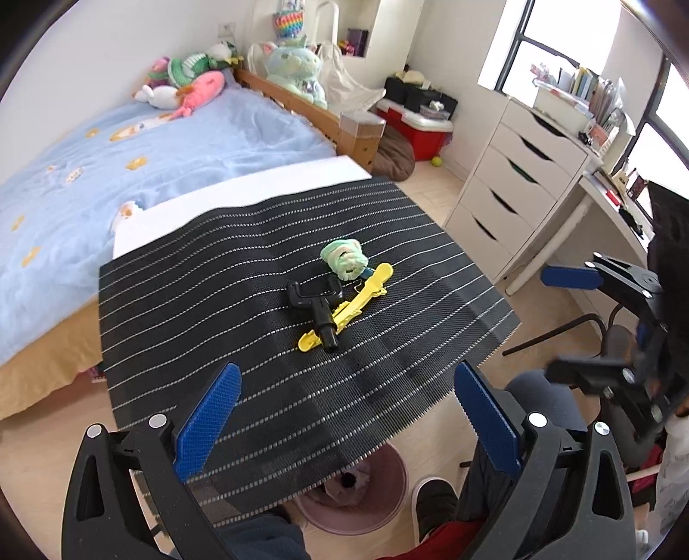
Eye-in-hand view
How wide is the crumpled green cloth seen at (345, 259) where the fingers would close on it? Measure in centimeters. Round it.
Close to 4 cm.

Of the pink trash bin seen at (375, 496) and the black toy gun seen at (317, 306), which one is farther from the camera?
Looks like the pink trash bin.

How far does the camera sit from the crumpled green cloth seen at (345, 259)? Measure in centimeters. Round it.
Somewhere near 24 cm.

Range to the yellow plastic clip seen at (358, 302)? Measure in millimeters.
234 mm from the camera.

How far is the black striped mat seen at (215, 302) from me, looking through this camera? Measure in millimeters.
It's 221 mm away.

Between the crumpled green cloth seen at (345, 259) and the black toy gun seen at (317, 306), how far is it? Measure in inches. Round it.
Around 2 in.

